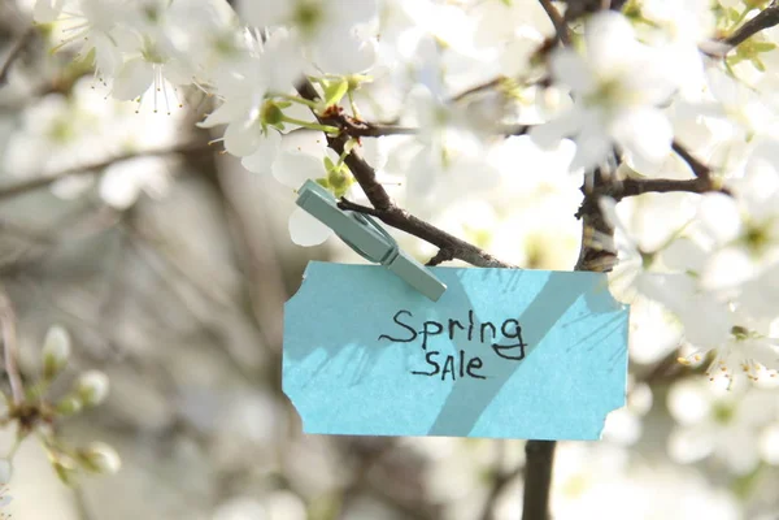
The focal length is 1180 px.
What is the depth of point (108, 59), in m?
0.246
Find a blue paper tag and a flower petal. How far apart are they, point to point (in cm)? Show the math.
Blue paper tag: at (455, 352), depth ≈ 24.4 cm
Flower petal: at (296, 169), depth ≈ 24.2 cm
Difference across the image ≈ 5.0 cm
Depth difference = 24.4 − 24.2 = 0.2 cm
Total distance = √(difference across the image² + depth difference²) = √(5.0² + 0.2²) = 5.0 cm
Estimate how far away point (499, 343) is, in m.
0.244
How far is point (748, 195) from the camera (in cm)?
21.4
